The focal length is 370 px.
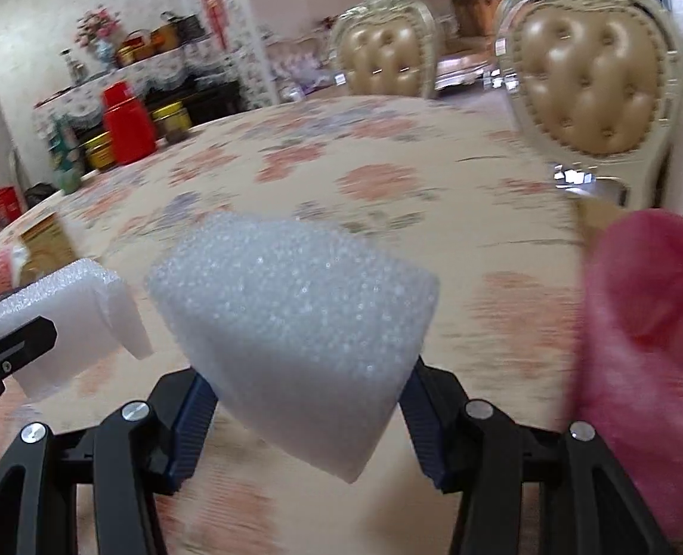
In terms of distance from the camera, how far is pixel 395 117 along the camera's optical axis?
64.1 centimetres

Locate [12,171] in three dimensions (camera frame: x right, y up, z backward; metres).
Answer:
(-2.555, 0.779, -1.917)

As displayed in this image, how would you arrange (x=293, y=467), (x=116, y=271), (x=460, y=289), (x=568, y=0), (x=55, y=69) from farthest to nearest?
(x=55, y=69), (x=568, y=0), (x=116, y=271), (x=460, y=289), (x=293, y=467)

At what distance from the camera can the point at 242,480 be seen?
0.159 m

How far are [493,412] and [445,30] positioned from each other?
5.548 meters

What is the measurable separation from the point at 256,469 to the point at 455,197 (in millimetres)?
293

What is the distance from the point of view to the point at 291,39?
313.1cm

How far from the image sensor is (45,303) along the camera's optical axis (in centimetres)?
14.7

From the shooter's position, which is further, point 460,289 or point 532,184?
point 532,184

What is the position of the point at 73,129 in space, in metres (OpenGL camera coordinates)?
(-1.864, 1.008, -1.906)

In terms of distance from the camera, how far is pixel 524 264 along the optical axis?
245 mm

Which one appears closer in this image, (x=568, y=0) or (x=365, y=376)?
(x=365, y=376)

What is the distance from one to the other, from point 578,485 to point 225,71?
3.135 meters

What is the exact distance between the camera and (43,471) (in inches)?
1.88

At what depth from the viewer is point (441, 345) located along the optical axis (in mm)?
206

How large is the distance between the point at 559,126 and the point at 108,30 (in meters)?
2.944

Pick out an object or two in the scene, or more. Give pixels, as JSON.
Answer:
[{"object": "chunky foam wedge", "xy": [291, 327]}]

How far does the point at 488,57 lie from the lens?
4.148m
